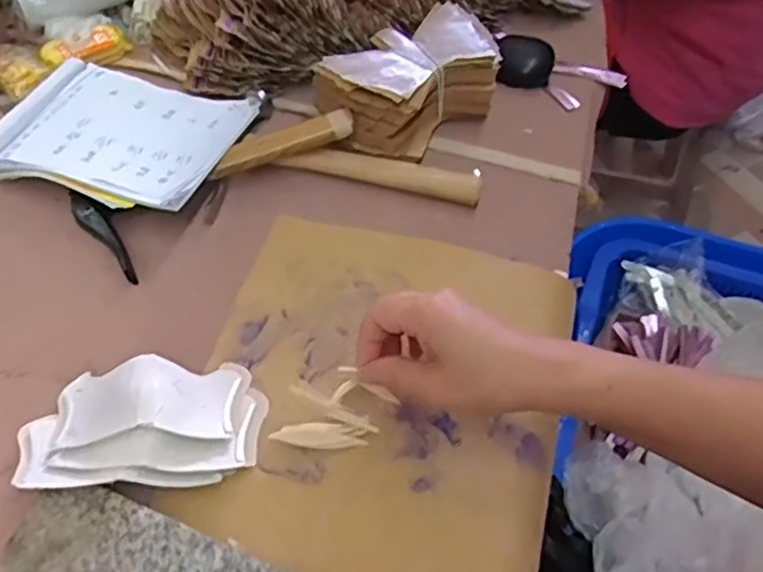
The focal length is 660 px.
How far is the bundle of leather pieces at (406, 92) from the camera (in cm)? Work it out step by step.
Endpoints: (318, 110), (485, 28)
Physical span ≈ 17.2 cm
Span in pixels = √((485 − 318)² + (110 − 28)²) = 186 px
Distance from the camera = focal length × physical span / span in pixels = 660 × 17.2 / 186 = 61.0 cm
